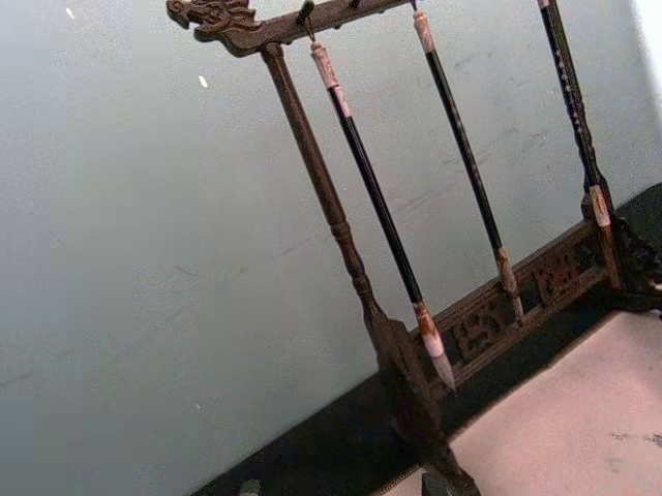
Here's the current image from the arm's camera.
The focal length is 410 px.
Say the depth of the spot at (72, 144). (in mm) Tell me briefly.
The spot at (72, 144) lies at roughly 334mm from the camera.
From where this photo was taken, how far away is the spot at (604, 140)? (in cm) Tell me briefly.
Relative to the camera, the spot at (604, 140) sits at a depth of 52cm.
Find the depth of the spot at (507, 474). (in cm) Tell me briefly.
The z-distance from the camera to the spot at (507, 474) is 23cm.
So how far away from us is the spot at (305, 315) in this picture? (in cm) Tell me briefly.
In this image, the depth of the spot at (305, 315) is roughly 44cm.
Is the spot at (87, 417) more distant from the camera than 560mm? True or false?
false
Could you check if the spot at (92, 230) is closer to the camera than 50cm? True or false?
true
